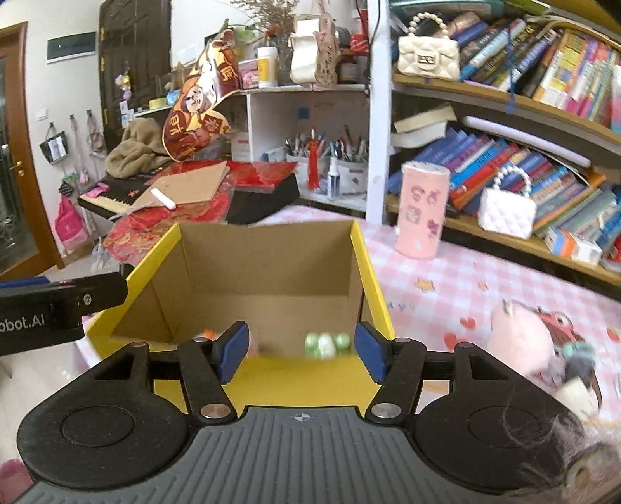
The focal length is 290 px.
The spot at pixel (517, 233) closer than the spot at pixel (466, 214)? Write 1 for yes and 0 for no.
1
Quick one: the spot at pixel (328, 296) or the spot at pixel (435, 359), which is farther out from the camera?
spot at pixel (328, 296)
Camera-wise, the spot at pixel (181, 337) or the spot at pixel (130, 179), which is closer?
spot at pixel (181, 337)
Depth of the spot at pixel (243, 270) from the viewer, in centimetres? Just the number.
38.8
